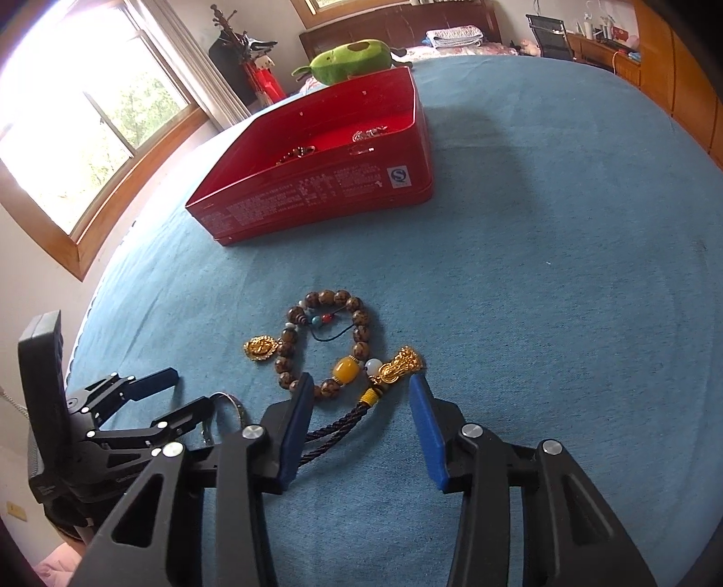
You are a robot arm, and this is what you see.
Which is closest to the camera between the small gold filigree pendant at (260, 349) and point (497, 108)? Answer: the small gold filigree pendant at (260, 349)
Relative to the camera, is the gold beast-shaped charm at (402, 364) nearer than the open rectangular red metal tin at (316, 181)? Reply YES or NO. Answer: YES
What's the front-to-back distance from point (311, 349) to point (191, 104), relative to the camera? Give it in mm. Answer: 1207mm
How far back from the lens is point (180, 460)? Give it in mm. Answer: 57mm
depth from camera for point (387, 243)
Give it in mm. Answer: 206mm
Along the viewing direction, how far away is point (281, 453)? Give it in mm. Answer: 69mm
